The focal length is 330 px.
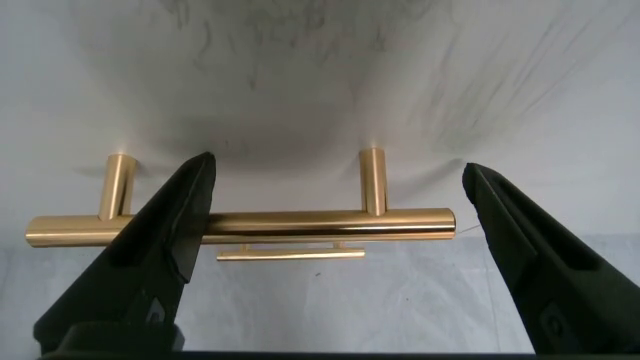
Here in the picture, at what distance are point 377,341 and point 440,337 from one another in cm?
9.8

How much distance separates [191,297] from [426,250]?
0.371 metres

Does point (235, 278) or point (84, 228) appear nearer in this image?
point (84, 228)

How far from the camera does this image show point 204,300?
1.633 feet

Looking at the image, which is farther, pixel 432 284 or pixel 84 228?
pixel 432 284

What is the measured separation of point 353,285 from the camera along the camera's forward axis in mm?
510

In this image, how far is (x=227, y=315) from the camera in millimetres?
495

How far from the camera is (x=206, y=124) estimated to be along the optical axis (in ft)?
0.393

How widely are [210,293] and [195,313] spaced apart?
0.115 ft

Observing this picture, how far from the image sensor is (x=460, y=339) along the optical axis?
50.5cm

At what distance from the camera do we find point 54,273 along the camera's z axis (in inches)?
19.82

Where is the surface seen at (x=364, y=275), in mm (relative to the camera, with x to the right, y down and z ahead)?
(72, 148, 513)

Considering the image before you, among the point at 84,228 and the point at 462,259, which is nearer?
the point at 84,228

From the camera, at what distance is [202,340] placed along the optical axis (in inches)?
19.17

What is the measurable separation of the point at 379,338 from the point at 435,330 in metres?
0.088

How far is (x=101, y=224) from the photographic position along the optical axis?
12.3cm

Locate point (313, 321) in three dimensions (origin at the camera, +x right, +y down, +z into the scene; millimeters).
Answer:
(-8, 214, 499)

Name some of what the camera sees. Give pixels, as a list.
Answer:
- brass drawer handle (250, 224)
